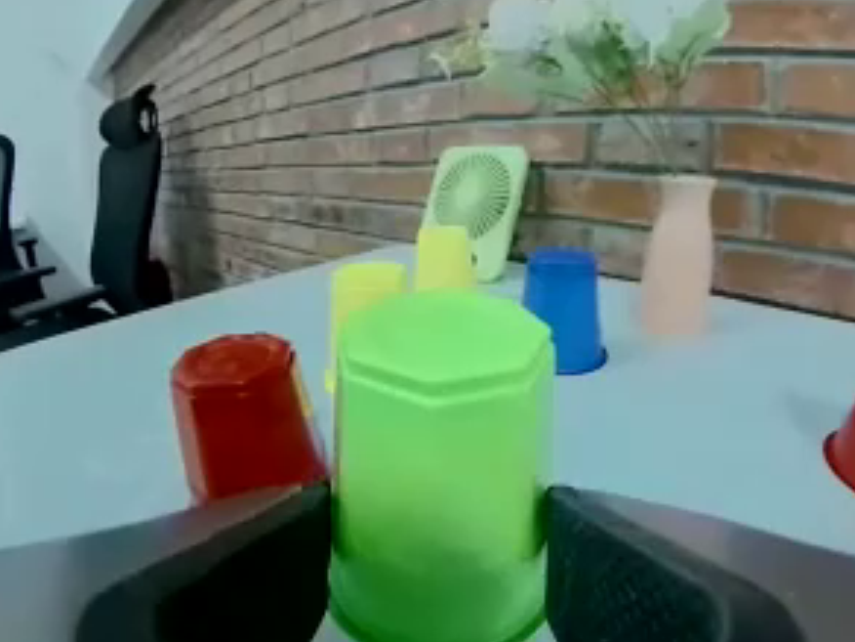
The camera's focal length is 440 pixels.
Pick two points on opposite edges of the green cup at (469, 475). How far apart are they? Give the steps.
Real size ~ 4.4 cm
Edges: (333, 474), (544, 477)
Size in pixels = sqrt((544 - 333)**2 + (477 - 474)**2) = 211 px
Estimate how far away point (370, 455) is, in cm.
8.2
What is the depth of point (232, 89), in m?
0.983
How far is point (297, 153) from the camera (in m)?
0.843
